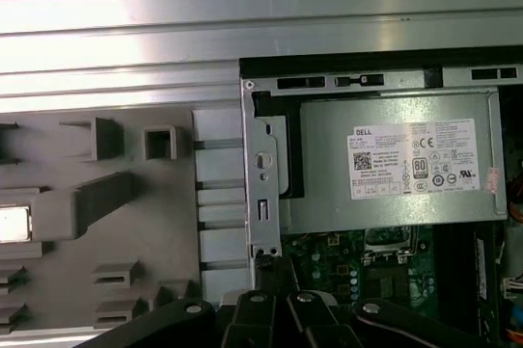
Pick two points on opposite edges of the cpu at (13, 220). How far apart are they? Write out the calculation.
True size: about 3.3 cm
Edges: (13, 206), (13, 242)
Size in pixels = 242 - 206 = 36 px
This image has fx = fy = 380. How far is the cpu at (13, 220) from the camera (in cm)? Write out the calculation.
Depth = focal length * true size / size in pixels = 380 * 3.3 / 36 = 34.8 cm
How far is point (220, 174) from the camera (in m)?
0.379
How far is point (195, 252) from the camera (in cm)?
37.1
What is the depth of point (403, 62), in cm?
21.5
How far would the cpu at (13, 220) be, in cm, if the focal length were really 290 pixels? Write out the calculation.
Depth = focal length * true size / size in pixels = 290 * 3.3 / 36 = 26.6 cm
